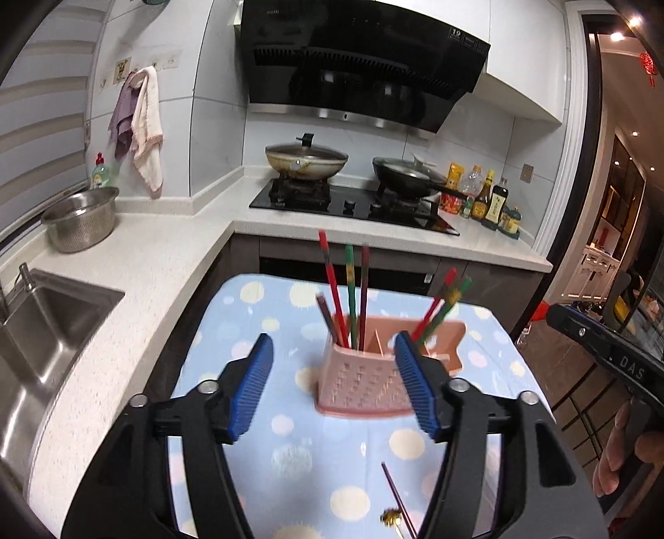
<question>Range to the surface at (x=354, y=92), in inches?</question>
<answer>35.2</answer>
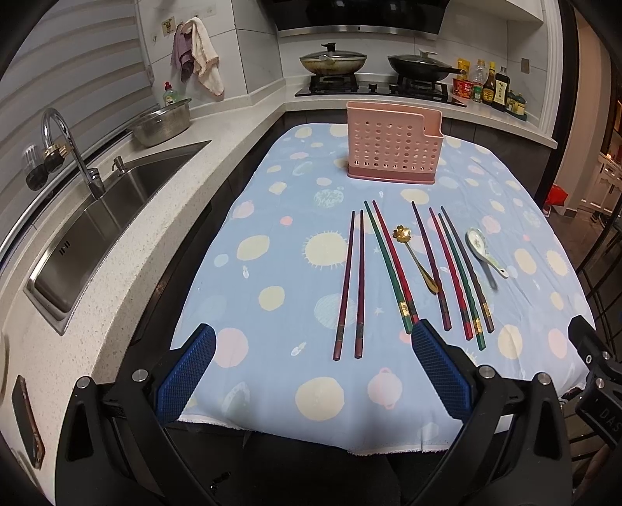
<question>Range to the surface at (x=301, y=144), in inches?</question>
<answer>23.3</answer>
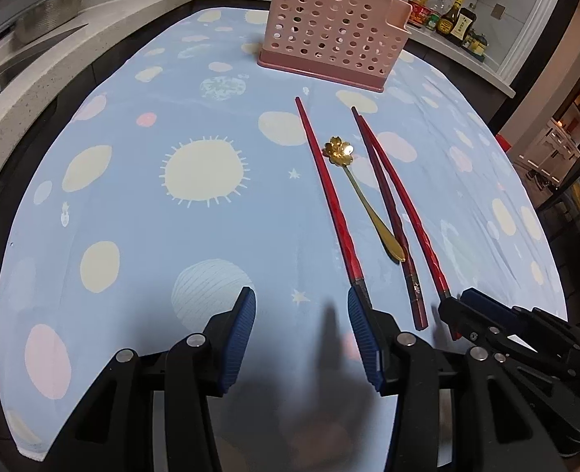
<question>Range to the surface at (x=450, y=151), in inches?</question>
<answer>10.5</answer>
